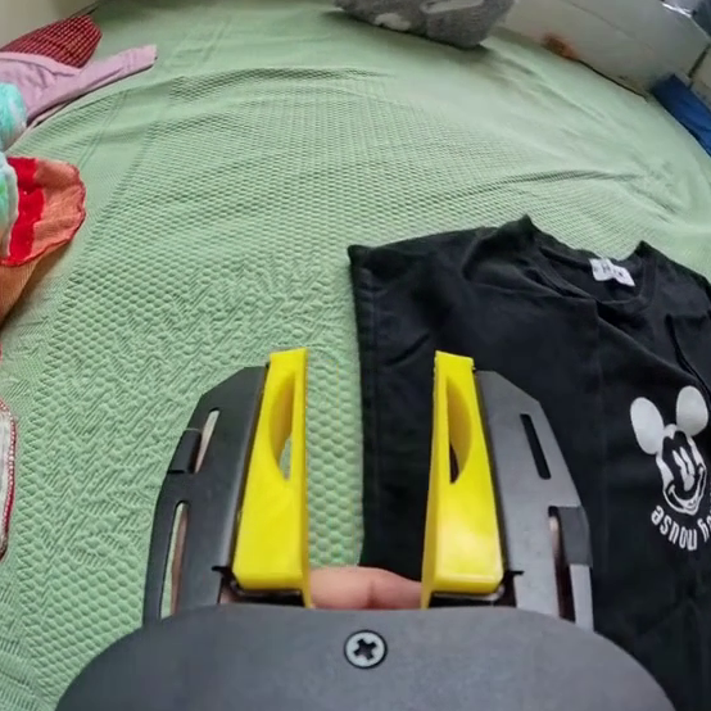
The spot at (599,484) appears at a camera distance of 21.9cm.
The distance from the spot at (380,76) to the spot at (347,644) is 66.3cm.
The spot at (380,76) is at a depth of 48.4cm.
